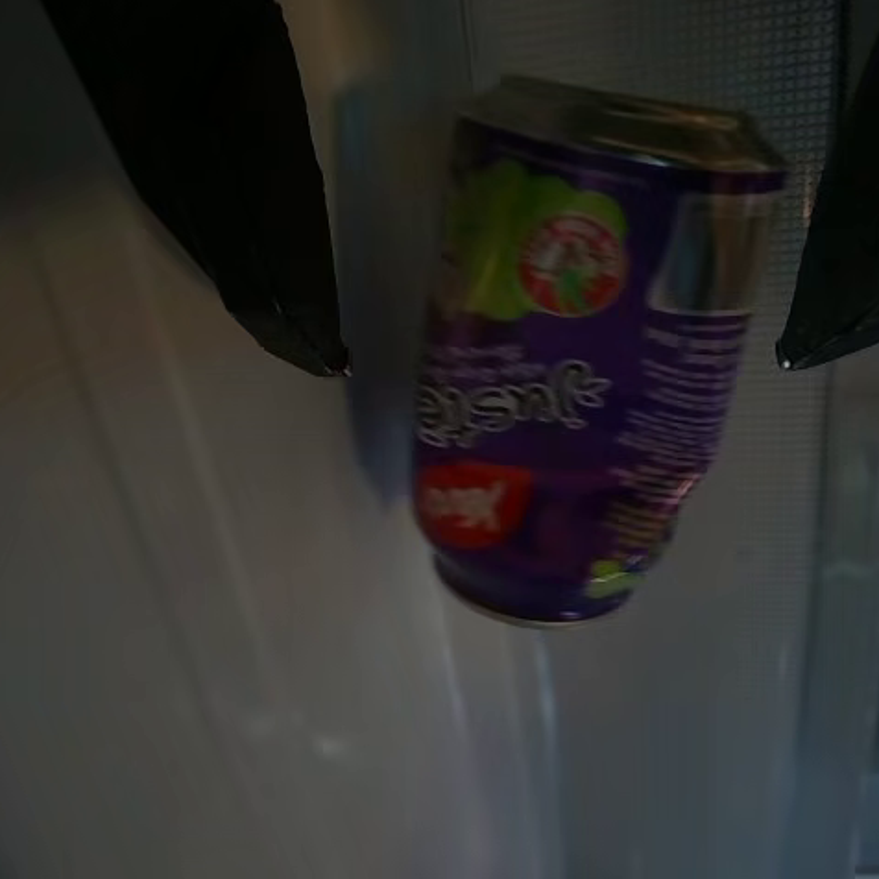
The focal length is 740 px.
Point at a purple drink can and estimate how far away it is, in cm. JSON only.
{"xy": [608, 215], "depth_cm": 10.3}
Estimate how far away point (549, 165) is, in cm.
10.1
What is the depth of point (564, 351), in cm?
11.2
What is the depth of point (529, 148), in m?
0.102
